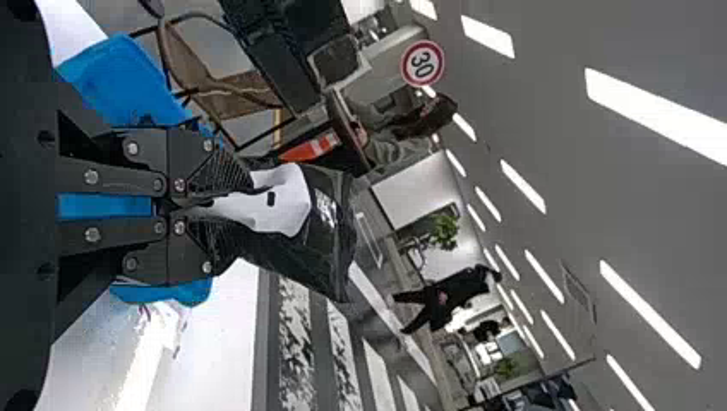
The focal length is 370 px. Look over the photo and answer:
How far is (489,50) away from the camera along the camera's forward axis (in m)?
4.243

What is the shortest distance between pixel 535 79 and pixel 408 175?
177.52 inches

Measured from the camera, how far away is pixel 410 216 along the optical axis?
7.950 metres

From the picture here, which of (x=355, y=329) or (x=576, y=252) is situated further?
(x=576, y=252)

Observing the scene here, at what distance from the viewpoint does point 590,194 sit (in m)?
3.576

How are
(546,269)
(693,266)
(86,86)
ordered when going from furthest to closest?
(546,269)
(693,266)
(86,86)

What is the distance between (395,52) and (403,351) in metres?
4.735

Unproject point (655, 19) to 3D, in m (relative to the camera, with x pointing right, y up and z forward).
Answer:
(1.644, 1.058, 2.113)

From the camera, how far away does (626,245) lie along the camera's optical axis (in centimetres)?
337.2

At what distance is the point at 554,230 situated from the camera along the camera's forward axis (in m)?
4.654

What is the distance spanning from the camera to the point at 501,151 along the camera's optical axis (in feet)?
17.070

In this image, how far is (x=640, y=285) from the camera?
3439 mm

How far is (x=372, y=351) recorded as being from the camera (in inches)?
149.02

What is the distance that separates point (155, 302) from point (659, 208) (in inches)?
134.30

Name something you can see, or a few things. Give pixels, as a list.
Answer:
- packet (331, 232)

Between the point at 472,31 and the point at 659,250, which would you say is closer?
the point at 659,250

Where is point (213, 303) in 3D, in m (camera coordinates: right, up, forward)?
(-0.220, -0.142, 0.526)

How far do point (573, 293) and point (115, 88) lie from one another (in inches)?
213.48
